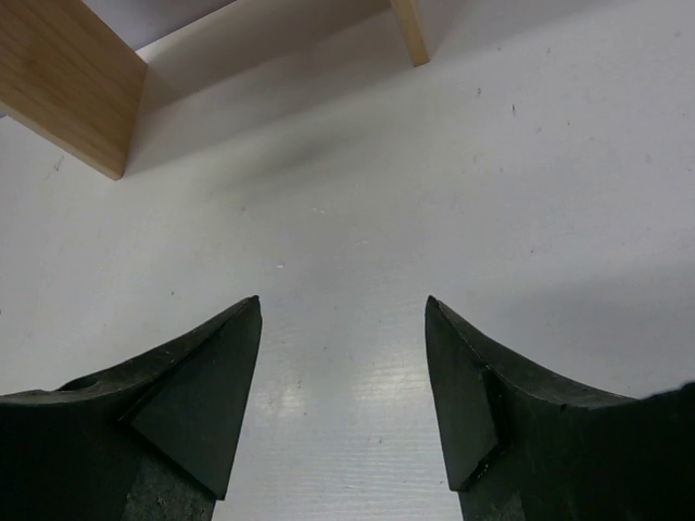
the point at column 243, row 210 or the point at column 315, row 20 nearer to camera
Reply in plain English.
Pretty sure it's the point at column 243, row 210.

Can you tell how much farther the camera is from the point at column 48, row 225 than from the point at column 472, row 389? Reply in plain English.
I'd say 17.9 in.

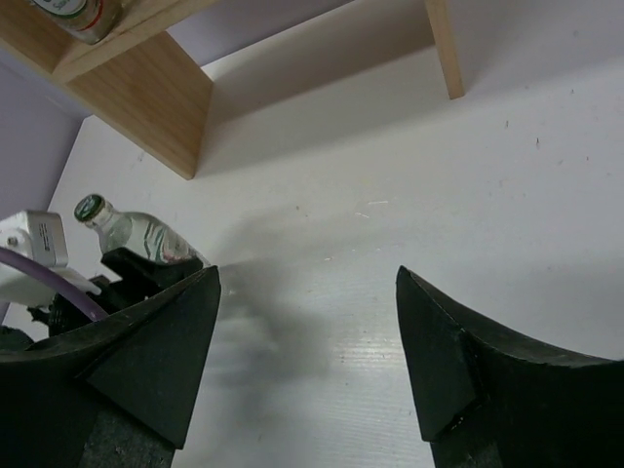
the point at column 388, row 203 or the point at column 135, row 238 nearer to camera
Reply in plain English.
Pretty sure it's the point at column 135, row 238.

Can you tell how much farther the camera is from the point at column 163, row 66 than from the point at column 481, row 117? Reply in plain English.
I'd say 6.1 in.

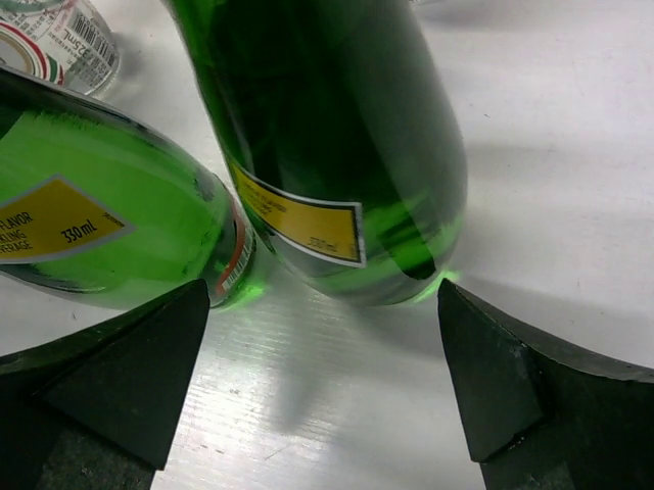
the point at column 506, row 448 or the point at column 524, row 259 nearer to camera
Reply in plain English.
Pretty sure it's the point at column 506, row 448.

